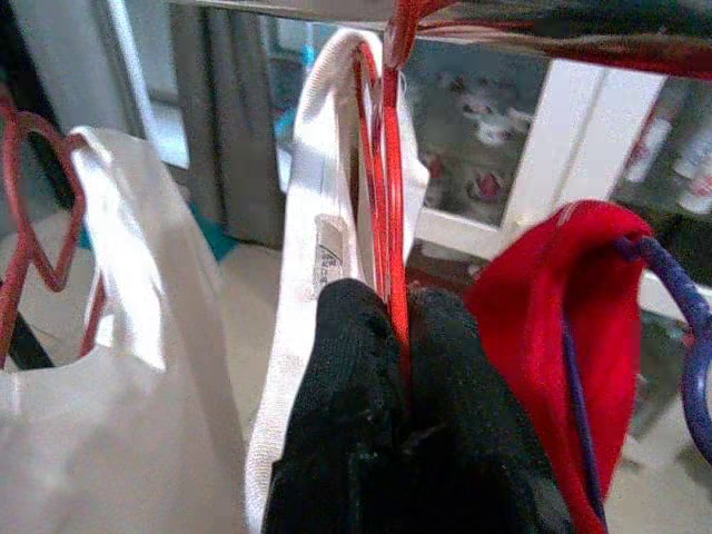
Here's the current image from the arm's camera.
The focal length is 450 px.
> Could you estimate how far point column 427, row 405 is from the camera in m?
0.065
> Measure the straight-line distance from point column 444, row 433 to point column 322, row 274. In m, please.
0.083
> Please give distance of point column 332, row 375 from point column 325, row 357. In m, please.
0.004
> In three-dimensional space, how far apart are point column 427, row 405 and point column 323, row 294 in m?
0.030
> How far is point column 487, row 142 from where the picture was taken in m?
0.699
